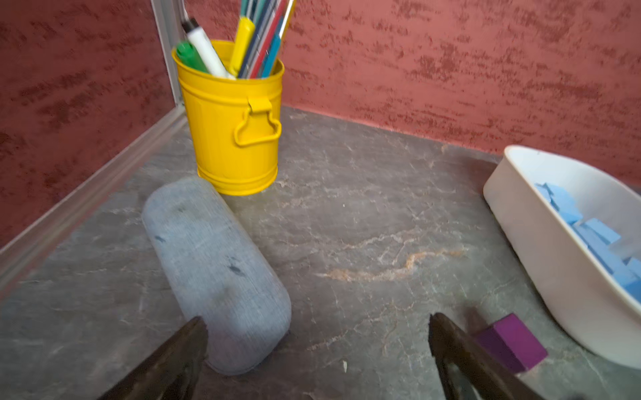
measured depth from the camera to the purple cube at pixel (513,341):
16cm.
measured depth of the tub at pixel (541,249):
23cm.
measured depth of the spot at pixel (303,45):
38cm.
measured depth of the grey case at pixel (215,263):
16cm.
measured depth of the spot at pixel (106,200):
21cm.
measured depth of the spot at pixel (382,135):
41cm.
